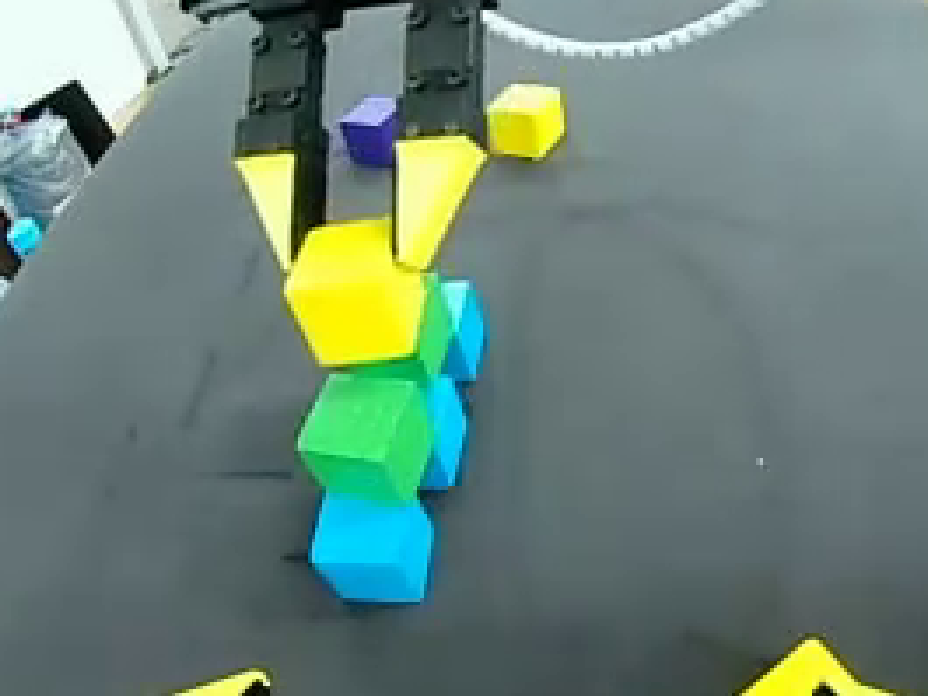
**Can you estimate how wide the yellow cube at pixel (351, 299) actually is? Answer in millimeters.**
Close to 40 mm.

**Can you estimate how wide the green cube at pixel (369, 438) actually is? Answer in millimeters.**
Close to 40 mm.

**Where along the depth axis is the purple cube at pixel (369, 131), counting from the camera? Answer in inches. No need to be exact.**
It's about 15 in away.

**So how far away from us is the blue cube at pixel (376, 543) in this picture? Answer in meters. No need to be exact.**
I'd say 0.22 m.

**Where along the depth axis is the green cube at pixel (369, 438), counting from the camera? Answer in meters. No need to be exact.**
It's roughly 0.21 m from the lens.

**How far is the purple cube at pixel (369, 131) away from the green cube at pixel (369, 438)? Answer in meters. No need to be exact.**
Somewhere around 0.25 m.

